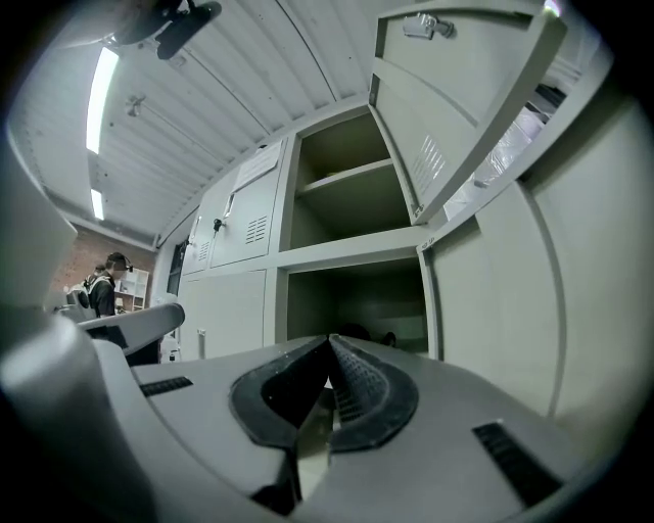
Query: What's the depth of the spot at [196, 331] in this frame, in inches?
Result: approx. 14.0 in
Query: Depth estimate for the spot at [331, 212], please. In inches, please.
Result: approx. 19.0 in
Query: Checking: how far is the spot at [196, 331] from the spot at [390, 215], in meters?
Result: approx. 0.718 m
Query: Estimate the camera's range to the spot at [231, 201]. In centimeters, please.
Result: approx. 46.4 cm
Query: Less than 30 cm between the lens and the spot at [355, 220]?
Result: no
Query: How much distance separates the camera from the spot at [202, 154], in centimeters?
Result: approx. 134.1 cm
